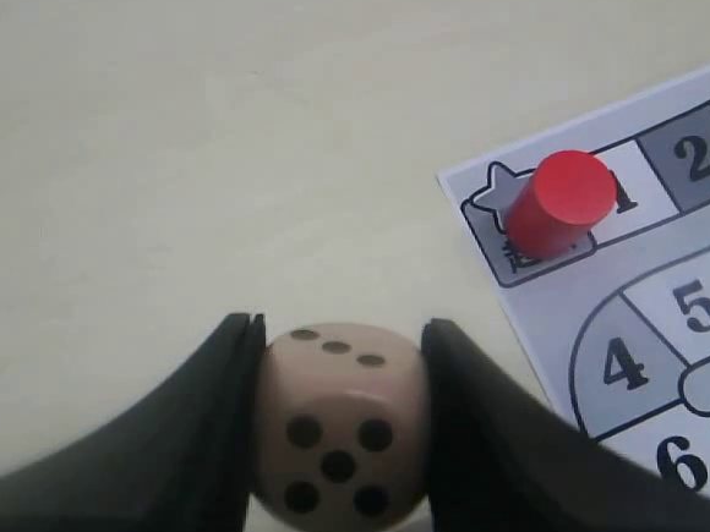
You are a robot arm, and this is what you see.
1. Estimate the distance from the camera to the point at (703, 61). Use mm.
323
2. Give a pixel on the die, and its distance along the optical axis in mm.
(340, 433), 102 mm
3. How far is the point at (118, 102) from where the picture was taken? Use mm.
330
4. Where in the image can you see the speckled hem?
Can't see any speckled hem.
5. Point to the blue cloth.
Blue cloth not visible.
